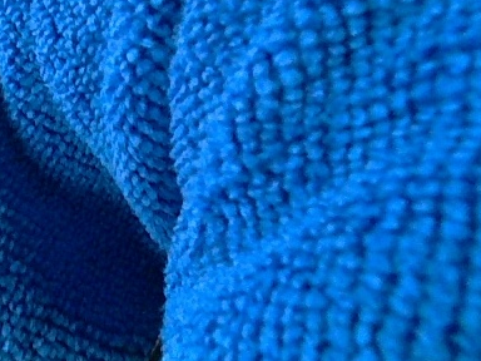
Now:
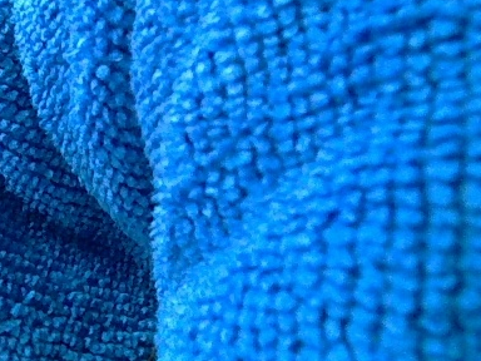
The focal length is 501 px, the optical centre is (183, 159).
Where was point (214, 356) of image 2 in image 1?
moved
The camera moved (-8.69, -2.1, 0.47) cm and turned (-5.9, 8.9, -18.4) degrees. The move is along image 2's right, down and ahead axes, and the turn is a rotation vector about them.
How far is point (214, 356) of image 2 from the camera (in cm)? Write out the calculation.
In image 1: it moved, so can't triangulate
Depth by eye ≈ 6.0 cm
